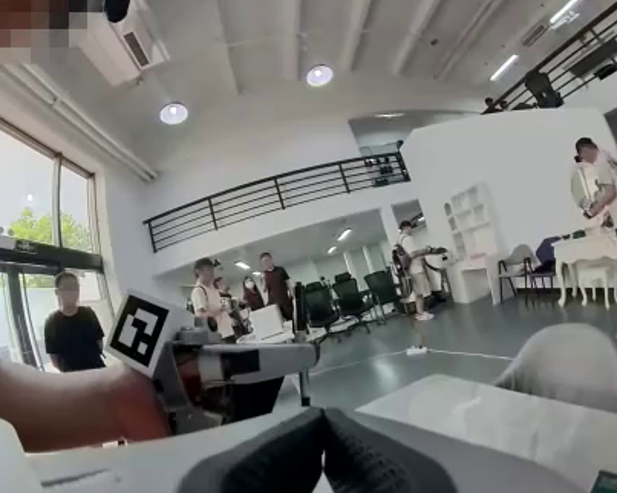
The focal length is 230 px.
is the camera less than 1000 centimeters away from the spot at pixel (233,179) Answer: yep
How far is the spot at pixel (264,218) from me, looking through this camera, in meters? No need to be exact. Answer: 5.11
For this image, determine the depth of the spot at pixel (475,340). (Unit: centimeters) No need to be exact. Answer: 207
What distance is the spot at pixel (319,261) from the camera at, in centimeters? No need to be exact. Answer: 886
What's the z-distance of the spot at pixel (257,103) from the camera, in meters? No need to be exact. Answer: 5.68
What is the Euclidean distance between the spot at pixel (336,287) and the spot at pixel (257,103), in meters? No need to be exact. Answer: 5.02
